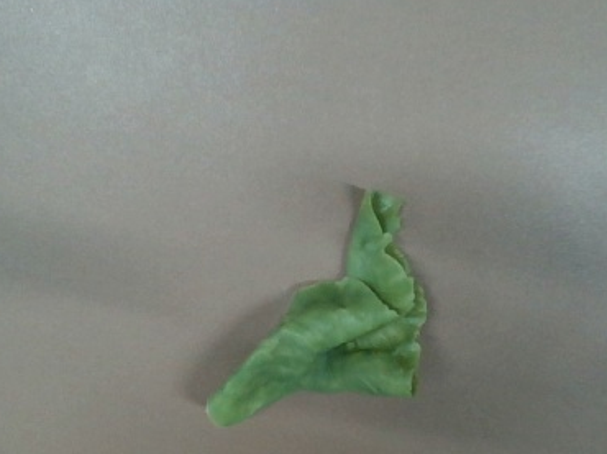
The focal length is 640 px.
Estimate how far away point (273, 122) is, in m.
0.295
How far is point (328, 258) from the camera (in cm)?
31.4
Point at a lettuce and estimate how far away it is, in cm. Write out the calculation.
Location: (342, 331)
Edge pixels: (293, 301), (413, 392)
Apparent span = sqrt((413 - 293)^2 + (392 - 301)^2) = 151 px
Actual span: about 7.4 cm
Depth = focal length * actual span / apparent span = 640 * 7.4 / 151 = 31.4 cm
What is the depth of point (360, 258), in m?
0.307
